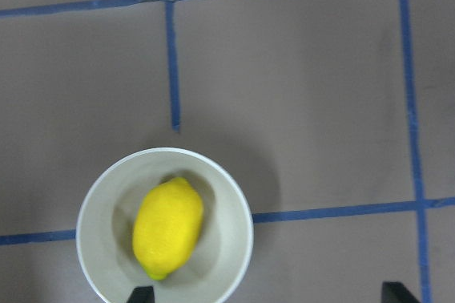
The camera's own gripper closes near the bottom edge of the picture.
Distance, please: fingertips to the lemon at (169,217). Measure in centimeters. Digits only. 19.3
